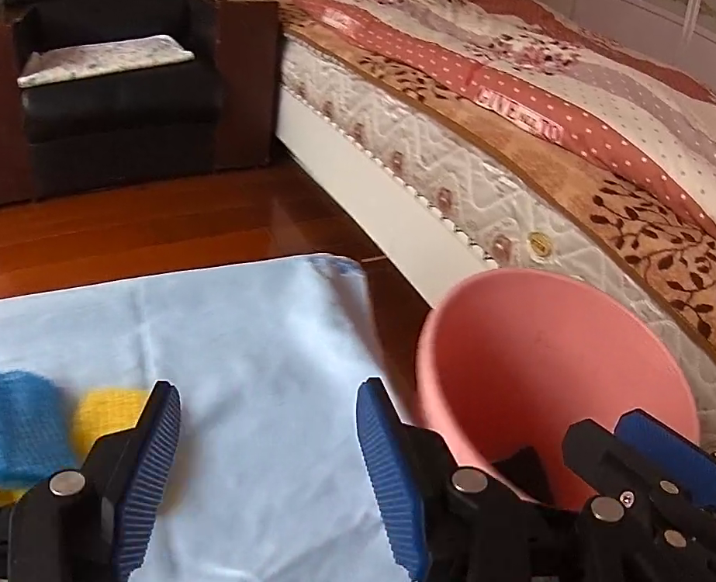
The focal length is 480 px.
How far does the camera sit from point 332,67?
3.597 ft

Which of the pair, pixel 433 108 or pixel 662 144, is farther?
pixel 433 108

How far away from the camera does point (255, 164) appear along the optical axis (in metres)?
1.446

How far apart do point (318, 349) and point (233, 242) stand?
3.057ft

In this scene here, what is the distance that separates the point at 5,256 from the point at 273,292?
3.458 feet

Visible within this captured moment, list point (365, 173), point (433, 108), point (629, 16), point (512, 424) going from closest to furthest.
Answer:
point (512, 424), point (433, 108), point (365, 173), point (629, 16)

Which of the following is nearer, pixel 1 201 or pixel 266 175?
pixel 1 201

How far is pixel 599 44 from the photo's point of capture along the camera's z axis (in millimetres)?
1513

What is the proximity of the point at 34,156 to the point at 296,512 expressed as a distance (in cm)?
126.2

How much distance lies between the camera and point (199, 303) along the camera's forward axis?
1.063ft

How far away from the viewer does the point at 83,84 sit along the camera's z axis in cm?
99.8

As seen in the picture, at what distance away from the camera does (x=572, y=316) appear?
0.388 metres

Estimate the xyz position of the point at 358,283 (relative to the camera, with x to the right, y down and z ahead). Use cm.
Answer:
(0.0, -0.6, 37.8)

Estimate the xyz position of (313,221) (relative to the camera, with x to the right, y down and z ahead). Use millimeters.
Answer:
(-124, -193, 1321)

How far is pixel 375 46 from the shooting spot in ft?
3.191

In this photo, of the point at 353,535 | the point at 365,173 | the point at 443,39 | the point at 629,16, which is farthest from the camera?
the point at 629,16

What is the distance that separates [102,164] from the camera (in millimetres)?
1167

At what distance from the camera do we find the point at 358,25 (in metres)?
1.032

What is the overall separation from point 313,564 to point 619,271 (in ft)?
1.790

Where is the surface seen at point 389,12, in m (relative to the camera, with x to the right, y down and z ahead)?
(0.105, -0.689, 1.056)

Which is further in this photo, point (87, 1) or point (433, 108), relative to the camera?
point (87, 1)

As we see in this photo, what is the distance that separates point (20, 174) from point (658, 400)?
1444 millimetres

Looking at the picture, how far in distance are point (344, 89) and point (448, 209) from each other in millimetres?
427
